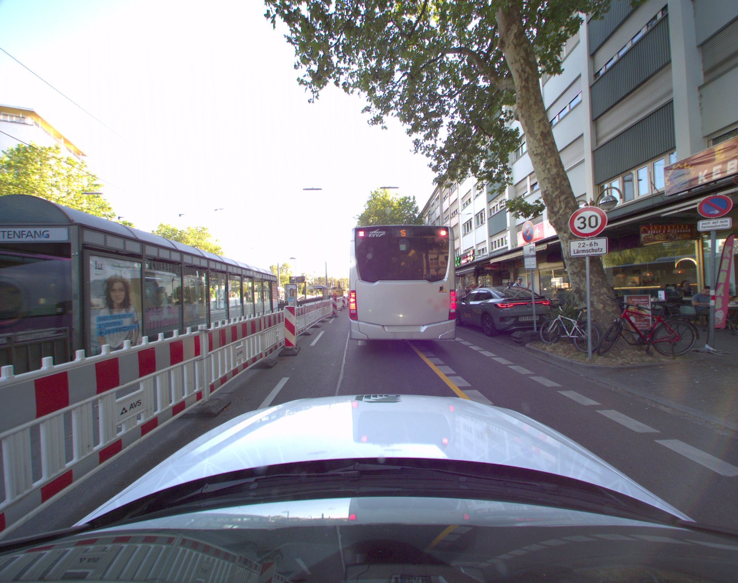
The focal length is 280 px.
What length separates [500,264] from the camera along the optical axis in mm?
20356

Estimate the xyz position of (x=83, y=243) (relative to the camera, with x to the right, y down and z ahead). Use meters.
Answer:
(-4.85, -0.76, 4.61)

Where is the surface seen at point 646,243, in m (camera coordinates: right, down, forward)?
(10.05, -1.69, 10.18)

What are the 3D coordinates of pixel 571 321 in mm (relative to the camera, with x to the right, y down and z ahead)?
(4542, 713, 6363)

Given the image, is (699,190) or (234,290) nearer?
(699,190)

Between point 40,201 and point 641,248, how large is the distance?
1871 centimetres

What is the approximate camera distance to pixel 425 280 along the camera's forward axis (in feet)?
20.9

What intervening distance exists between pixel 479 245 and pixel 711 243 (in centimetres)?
1774

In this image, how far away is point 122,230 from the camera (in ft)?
18.8

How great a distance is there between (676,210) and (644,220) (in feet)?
6.40

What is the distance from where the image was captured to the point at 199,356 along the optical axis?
3.49 metres

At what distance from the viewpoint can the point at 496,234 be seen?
71.1 feet

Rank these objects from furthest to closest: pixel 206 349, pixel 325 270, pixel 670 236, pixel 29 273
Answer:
pixel 325 270 → pixel 670 236 → pixel 29 273 → pixel 206 349

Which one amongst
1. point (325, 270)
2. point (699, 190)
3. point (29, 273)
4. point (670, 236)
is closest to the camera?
point (29, 273)

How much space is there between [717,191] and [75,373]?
13336 mm

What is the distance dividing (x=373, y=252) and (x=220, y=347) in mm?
3682

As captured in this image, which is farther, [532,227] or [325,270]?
[325,270]

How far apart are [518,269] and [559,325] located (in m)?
14.1

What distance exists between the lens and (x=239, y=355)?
4.71m

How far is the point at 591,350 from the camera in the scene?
5522 mm

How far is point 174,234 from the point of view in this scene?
59.7 metres

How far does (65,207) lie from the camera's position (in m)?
4.75

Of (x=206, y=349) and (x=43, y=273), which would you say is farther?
(x=43, y=273)
